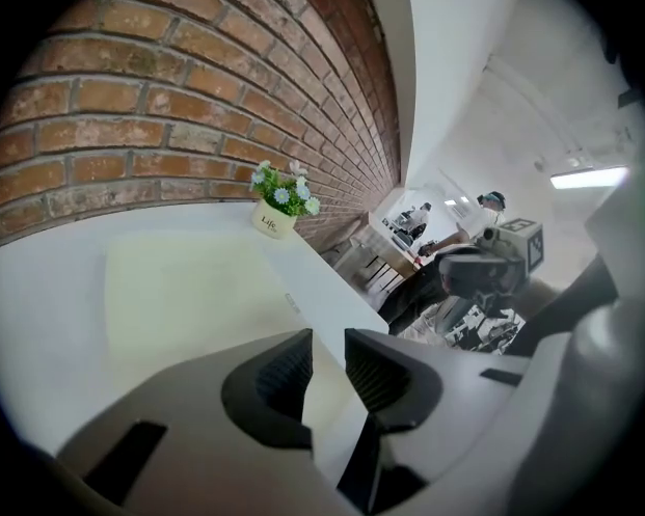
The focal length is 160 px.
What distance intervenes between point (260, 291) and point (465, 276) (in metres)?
0.34

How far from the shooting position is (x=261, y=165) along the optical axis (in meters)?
0.33

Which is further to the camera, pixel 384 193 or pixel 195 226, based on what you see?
pixel 384 193

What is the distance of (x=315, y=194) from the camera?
79.1 centimetres

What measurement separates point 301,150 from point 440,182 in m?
3.26

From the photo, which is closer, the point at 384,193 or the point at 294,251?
the point at 294,251

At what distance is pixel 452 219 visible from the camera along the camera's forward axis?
2804 millimetres

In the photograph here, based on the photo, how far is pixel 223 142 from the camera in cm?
27.5

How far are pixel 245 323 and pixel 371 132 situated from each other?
969mm

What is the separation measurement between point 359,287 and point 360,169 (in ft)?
5.12

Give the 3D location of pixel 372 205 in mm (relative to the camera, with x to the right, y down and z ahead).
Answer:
(746, -795, 2210)

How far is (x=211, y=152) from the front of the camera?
270 mm

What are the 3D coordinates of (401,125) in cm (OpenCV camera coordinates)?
(46.5, -78.7, 69.5)

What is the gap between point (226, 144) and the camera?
28.5 cm

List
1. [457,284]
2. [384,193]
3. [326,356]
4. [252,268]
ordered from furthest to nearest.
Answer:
[384,193], [252,268], [326,356], [457,284]

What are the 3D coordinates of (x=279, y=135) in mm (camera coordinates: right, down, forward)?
(-122, -349, 370)

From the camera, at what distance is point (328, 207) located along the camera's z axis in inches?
41.57

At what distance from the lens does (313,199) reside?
0.36 metres

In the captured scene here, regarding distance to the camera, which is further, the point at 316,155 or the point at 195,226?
the point at 316,155

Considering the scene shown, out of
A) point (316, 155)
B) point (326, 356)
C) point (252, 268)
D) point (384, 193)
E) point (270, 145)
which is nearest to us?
point (326, 356)

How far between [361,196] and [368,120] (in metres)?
0.93

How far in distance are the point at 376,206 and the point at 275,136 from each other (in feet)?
8.37

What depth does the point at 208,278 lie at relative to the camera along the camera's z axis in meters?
0.24
